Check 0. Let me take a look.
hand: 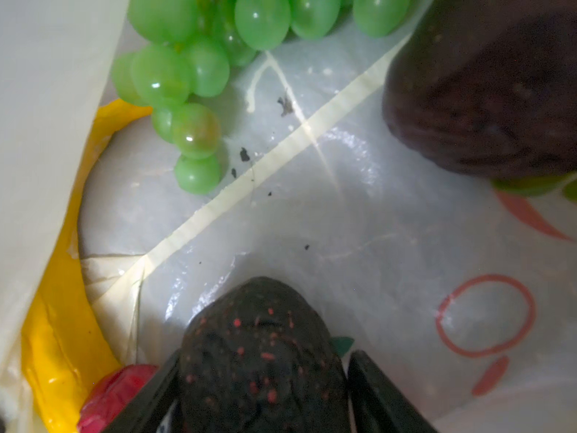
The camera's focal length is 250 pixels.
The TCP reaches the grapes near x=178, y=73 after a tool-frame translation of three centimetres to the left, nine centimetres up and three centimetres forward.
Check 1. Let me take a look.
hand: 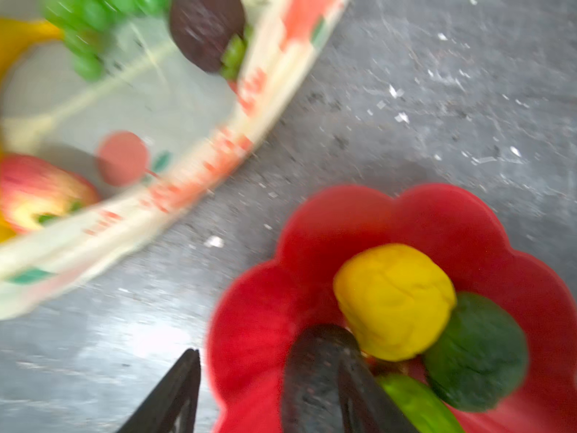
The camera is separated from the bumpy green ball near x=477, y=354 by sixteen centimetres.
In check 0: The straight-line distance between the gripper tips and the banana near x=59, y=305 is ten centimetres.
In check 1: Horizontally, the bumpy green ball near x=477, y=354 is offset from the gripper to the right.
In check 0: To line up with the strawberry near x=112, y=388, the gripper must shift left.
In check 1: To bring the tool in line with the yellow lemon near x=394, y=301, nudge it right.
